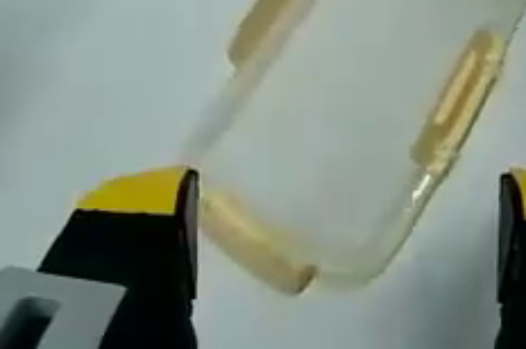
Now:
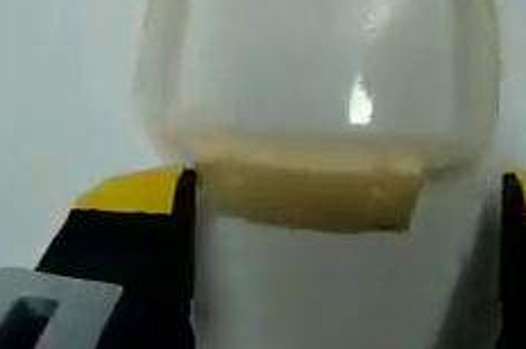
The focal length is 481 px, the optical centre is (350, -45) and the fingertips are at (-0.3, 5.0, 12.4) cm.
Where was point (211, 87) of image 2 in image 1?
[237, 160]
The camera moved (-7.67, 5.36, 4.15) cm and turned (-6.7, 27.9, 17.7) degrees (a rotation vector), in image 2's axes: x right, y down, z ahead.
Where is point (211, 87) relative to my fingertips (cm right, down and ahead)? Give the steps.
Match in image 1: (237, 160)
Lens distortion: large, but it has little effect on this depth
Corrected for the turn = (237, 160) rotated by (6.7, -27.9, -17.7) degrees = (33, 204)
Parallax in x = 33 − 211 = -178 px
Pixels from centre = 33 − 350 = -317 px
Depth = (focal length × move right − pixels from centre × move ahead) / parallax = (481 × (-7.67) − (-317) × 4.15) / (-178) = (-3689.27 − (-1315.55)) / (-178) = -2373.72 / (-178) = 13.3 cm
Right of the camera ≈ -4.0 cm
Down from the camera ≈ 3.9 cm
From the fingertips = (right, down, depth) − fingertips = (-4.0, 3.9, 13.3) − (-0.3, 5.0, 12.4) = (-3.7, -1.1, 0.9) cm
Between the fingers? maybe
